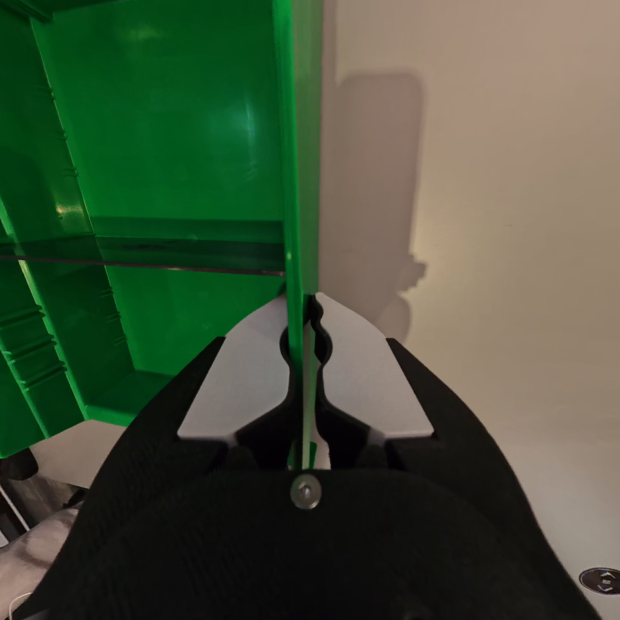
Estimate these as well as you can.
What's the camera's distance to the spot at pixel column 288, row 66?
6.8 centimetres
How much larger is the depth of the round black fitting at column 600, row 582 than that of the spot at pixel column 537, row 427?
3.6 centimetres
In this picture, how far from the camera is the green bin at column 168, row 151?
16.6 centimetres
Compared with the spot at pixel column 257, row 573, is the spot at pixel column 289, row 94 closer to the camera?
No
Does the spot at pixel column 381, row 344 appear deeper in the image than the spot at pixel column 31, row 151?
No
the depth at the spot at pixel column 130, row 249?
16.3 centimetres
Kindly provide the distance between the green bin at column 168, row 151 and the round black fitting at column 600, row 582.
47.6 centimetres
